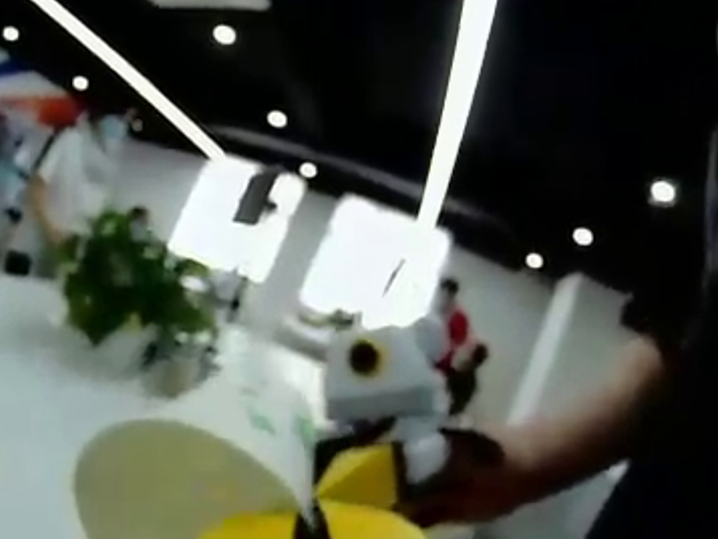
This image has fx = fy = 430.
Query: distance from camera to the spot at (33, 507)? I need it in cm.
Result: 27.5
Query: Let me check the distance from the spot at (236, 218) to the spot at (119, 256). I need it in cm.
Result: 171.2
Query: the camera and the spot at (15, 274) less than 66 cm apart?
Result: Nope.
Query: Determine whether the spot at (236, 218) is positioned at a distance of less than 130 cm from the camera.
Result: Nope.
